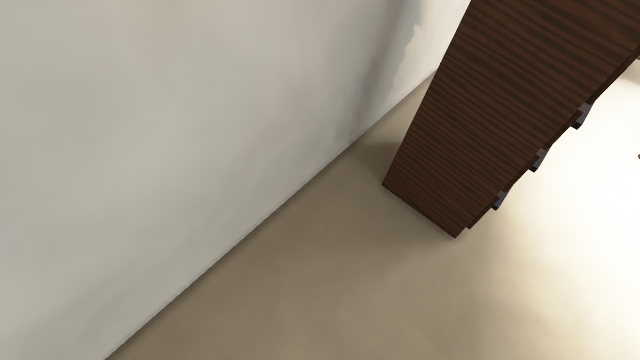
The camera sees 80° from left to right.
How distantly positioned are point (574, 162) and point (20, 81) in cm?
235.6

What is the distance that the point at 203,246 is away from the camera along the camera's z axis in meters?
1.264

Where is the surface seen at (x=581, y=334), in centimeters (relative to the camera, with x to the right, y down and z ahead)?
(102.0, 60.3, 148.5)

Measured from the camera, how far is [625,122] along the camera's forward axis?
7.671 feet

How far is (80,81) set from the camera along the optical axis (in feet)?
1.879

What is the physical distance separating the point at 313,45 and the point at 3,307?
2.961ft

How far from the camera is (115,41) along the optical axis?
578mm

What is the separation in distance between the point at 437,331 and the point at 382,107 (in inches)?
42.34

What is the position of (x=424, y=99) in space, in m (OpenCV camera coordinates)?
(0.368, -0.283, 1.340)

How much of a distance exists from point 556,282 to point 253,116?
1444 millimetres

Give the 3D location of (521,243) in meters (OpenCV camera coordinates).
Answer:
(0.897, 0.283, 1.694)

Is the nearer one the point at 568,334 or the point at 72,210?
the point at 72,210

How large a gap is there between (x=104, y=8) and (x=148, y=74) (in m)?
0.141

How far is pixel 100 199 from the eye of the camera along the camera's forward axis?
756 mm

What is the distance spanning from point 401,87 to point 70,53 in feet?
5.500

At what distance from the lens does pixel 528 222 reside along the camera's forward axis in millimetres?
1770

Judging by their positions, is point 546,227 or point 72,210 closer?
point 72,210

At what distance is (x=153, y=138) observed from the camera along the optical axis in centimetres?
76.9

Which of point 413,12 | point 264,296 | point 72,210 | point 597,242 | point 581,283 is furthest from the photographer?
point 597,242

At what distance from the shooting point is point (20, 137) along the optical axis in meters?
0.552

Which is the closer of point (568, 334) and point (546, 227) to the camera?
point (568, 334)

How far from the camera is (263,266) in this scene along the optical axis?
1.453 metres

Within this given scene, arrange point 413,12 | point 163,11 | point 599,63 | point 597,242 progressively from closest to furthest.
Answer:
point 163,11, point 599,63, point 413,12, point 597,242
